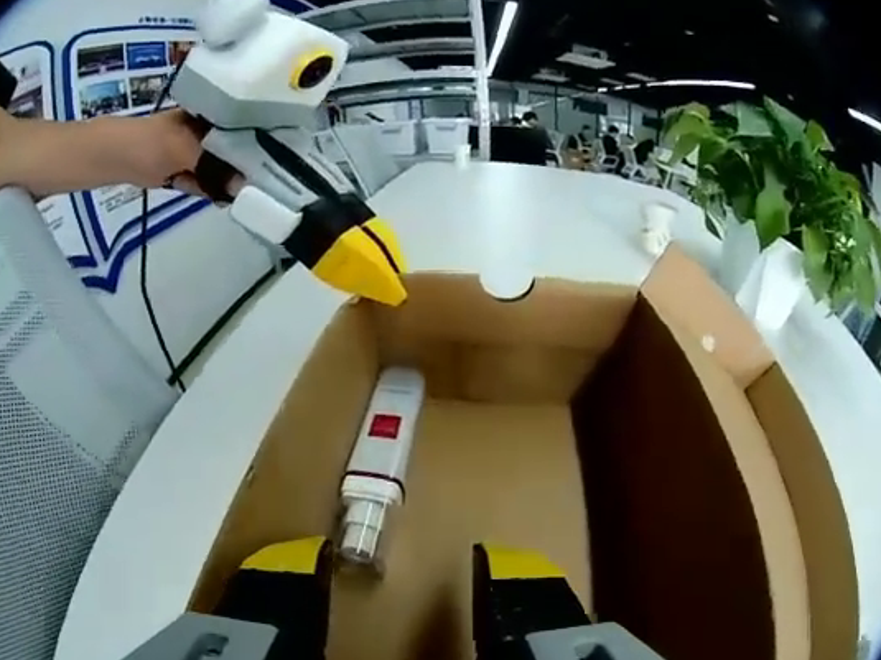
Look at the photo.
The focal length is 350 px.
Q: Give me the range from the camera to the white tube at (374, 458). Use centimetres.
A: I'd estimate 16.3cm.
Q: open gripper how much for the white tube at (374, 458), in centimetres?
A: About 2.8cm.
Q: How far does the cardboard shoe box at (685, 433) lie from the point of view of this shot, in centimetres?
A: Somewhere near 10.2cm.
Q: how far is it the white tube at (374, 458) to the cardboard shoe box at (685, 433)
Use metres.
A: Roughly 0.139m.
